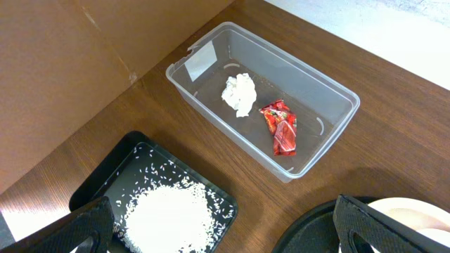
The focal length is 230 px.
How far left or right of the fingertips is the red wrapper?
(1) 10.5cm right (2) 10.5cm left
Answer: 1
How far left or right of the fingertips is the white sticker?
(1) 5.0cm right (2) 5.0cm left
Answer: 2
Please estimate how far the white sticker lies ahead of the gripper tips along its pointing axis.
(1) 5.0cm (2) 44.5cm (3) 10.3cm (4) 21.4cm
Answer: 2
